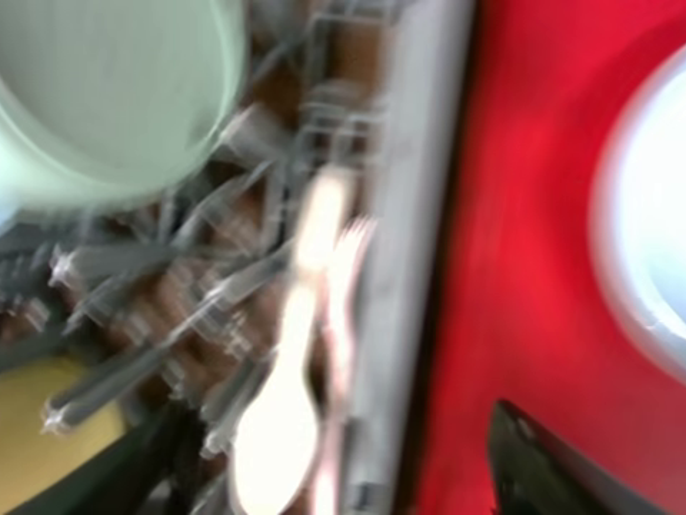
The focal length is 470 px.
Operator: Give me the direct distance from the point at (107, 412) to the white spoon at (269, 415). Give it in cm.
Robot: 8.5
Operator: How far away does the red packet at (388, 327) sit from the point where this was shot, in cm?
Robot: not in the image
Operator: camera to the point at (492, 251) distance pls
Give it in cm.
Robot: 23.0
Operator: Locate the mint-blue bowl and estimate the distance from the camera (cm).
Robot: (102, 86), 13.0cm
